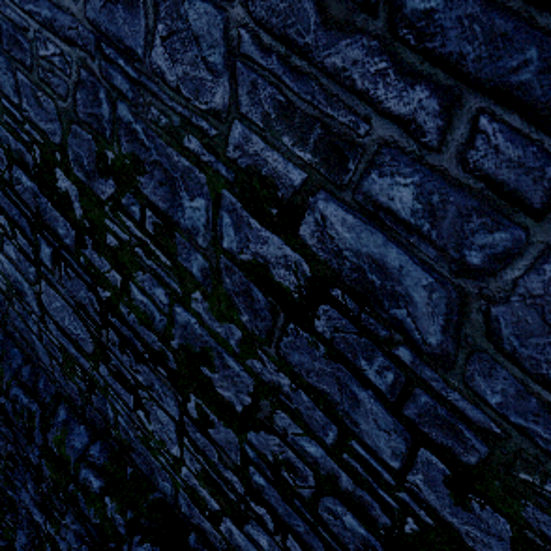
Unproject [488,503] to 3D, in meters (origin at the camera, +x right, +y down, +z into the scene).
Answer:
(0.94, 0.96, 2.80)

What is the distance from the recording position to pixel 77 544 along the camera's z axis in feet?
24.2

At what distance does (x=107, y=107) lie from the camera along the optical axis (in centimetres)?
347

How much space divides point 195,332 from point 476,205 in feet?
8.09

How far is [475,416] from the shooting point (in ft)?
8.42

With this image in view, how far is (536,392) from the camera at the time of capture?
7.39 feet

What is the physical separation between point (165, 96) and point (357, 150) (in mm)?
1222

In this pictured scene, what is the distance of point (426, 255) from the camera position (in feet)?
7.50

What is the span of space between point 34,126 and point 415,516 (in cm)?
349

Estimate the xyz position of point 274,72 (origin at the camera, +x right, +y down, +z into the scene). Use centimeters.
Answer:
(0, -84, 235)

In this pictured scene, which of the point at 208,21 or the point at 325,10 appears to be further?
the point at 208,21

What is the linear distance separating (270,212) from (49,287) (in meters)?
3.62

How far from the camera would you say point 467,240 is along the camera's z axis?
211cm

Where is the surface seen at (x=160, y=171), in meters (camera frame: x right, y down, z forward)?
(-0.64, -0.61, 3.40)

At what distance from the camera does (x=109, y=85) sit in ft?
10.9

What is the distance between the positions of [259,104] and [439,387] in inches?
56.1

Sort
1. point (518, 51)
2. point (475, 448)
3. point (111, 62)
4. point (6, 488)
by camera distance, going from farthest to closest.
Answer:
point (6, 488) → point (111, 62) → point (475, 448) → point (518, 51)

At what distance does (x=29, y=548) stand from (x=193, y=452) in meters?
4.73

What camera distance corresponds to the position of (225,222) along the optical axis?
3.18 meters

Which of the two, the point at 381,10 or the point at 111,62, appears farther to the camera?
the point at 111,62

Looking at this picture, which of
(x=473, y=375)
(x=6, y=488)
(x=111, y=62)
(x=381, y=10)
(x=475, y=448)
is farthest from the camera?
(x=6, y=488)

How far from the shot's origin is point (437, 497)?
305 cm

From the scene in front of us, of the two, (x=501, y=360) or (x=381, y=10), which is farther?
(x=501, y=360)
